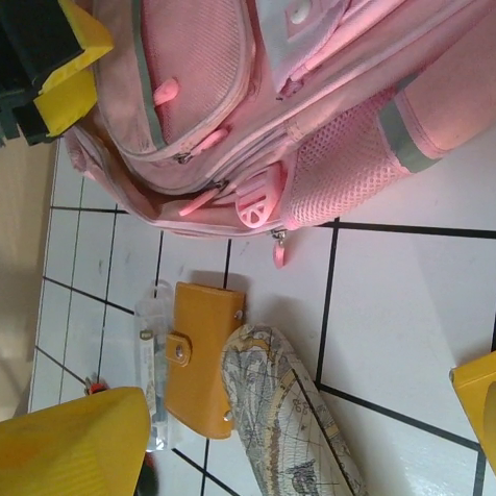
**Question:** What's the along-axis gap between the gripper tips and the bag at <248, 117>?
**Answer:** 20.0cm

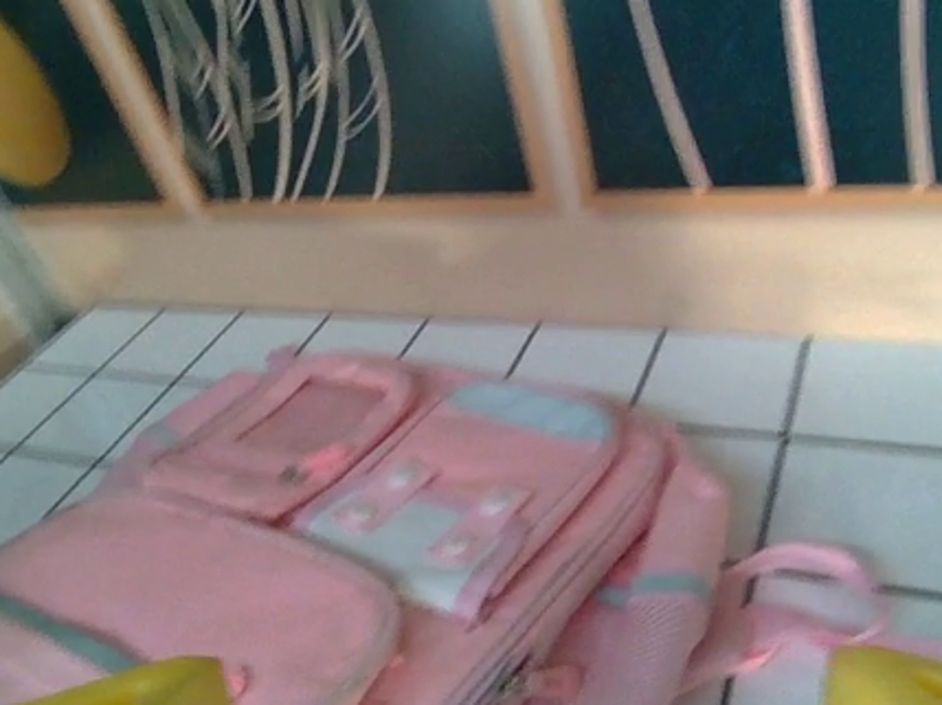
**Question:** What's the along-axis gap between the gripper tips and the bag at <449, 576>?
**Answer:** 23.8cm

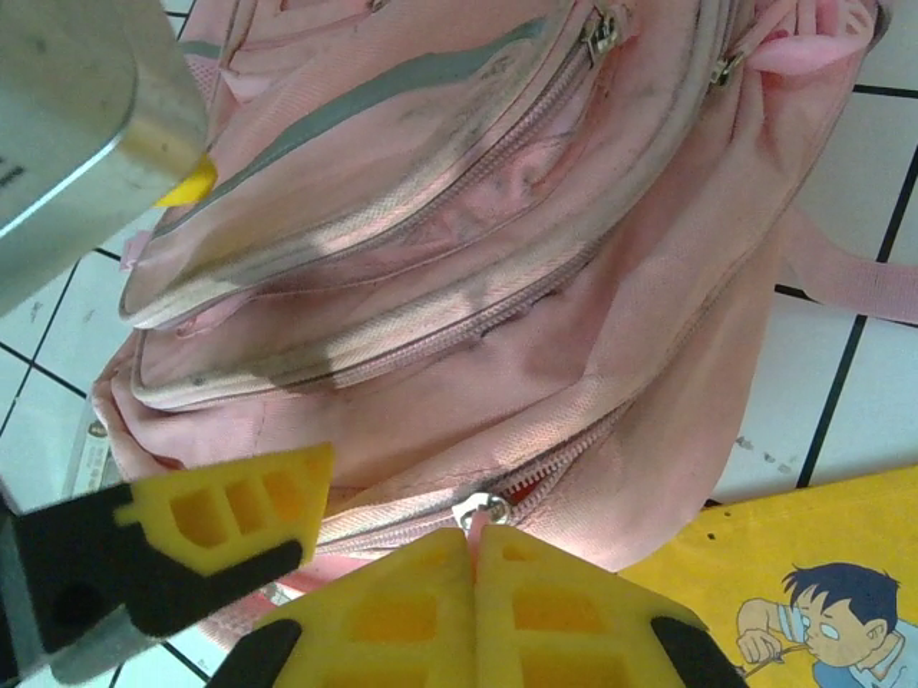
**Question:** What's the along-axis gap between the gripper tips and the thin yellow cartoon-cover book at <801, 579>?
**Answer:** 8.7cm

